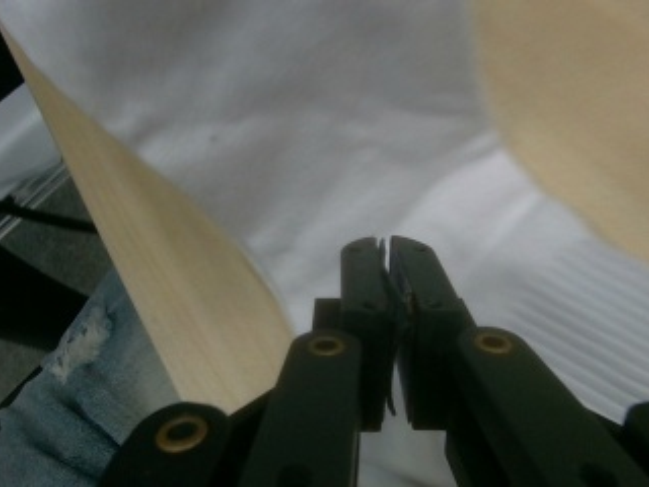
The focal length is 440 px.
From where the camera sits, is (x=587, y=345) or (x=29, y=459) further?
(x=29, y=459)

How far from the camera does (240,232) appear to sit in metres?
0.16

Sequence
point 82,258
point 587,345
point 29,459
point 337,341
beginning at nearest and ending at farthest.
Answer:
1. point 337,341
2. point 587,345
3. point 29,459
4. point 82,258

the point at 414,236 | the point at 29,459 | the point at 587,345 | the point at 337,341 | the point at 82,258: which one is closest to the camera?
the point at 337,341

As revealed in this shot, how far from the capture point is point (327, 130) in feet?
0.52

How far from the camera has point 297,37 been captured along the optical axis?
177 millimetres

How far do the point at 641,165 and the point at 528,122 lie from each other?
3.4 centimetres

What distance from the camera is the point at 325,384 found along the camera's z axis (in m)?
0.06

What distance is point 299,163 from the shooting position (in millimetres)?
159

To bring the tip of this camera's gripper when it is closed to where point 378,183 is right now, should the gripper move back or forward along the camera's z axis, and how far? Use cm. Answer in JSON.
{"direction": "forward", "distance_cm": 3.4}

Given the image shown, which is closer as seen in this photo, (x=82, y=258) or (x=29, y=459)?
(x=29, y=459)

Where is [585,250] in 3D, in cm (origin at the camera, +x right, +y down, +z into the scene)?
(7.3, 0.2, 12.0)

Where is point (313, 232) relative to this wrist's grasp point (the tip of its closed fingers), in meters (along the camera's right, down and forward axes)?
(-0.017, -0.010, 0.037)

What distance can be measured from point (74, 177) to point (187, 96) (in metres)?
0.06

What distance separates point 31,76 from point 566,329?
25.9 cm

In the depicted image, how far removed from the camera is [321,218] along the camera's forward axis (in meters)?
0.15

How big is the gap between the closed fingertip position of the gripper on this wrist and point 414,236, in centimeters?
3.1

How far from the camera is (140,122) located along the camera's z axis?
19.0cm

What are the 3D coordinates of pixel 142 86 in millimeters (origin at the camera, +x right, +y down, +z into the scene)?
(-80, -69, 197)

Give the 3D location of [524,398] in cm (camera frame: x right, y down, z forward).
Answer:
(2.4, 1.9, 5.2)

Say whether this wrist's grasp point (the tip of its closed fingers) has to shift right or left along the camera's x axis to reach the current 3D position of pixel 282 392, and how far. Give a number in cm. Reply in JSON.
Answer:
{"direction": "left", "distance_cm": 1.8}

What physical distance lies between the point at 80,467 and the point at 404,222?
17.3 centimetres

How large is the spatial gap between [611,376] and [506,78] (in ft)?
0.32

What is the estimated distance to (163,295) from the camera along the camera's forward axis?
161 millimetres

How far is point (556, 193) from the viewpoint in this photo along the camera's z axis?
0.13 m

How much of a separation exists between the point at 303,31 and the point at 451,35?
59 mm

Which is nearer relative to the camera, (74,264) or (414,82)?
(414,82)
